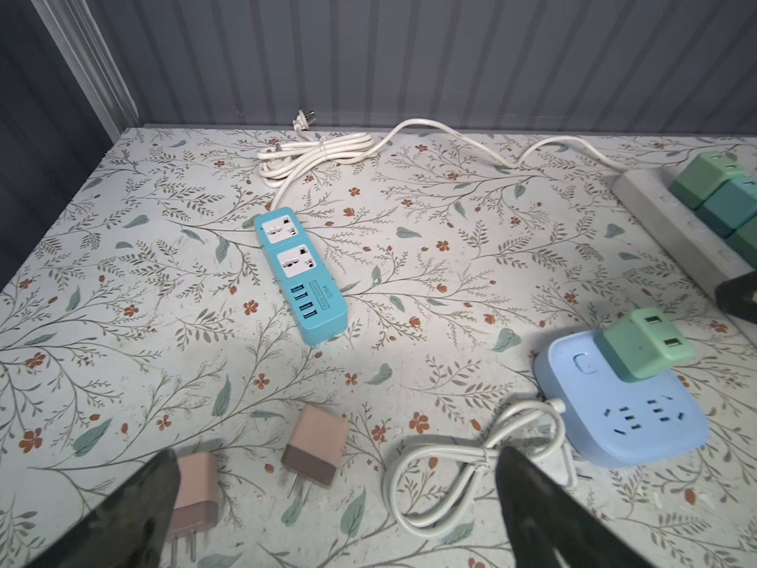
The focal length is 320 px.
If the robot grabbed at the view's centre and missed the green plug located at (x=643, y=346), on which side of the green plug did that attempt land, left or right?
left

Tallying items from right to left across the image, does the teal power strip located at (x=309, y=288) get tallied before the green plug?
no

